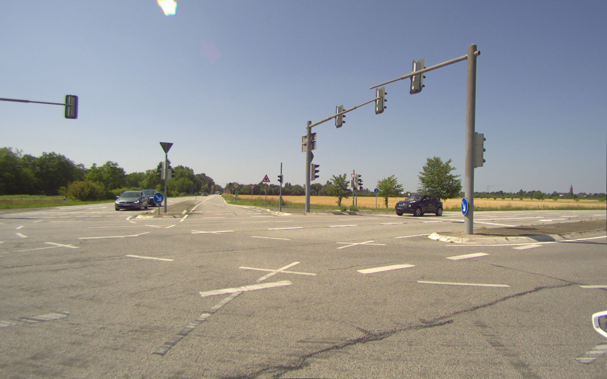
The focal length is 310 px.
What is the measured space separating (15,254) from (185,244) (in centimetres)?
329

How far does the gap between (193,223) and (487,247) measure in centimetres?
1051

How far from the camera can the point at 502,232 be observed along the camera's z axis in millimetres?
10614

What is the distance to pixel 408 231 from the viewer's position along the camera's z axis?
11.7 meters

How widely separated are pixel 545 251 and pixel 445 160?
40819 mm

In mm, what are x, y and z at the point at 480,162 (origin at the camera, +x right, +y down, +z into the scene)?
(6132, -987, 10944)

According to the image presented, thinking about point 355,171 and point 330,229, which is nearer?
point 330,229

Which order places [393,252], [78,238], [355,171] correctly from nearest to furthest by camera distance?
1. [393,252]
2. [78,238]
3. [355,171]

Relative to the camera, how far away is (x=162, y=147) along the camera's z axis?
823 inches

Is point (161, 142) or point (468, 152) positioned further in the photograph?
point (161, 142)

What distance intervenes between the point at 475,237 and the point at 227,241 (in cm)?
758

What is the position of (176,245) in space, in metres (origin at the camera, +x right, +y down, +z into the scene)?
(-3.27, 1.30, 7.87)

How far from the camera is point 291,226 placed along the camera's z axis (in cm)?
1210

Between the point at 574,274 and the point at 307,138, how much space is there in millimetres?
18209

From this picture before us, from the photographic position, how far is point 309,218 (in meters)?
16.2

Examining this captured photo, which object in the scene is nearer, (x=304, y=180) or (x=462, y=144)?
(x=462, y=144)

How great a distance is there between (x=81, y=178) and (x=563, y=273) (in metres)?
63.5

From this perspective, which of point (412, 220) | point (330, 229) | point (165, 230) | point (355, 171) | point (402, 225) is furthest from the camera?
point (355, 171)

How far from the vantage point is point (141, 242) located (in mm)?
8144

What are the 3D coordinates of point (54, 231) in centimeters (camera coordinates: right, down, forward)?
(-799, 120, 988)

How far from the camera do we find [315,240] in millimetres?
9188

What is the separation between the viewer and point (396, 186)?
47.6 m

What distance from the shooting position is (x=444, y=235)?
1005 centimetres
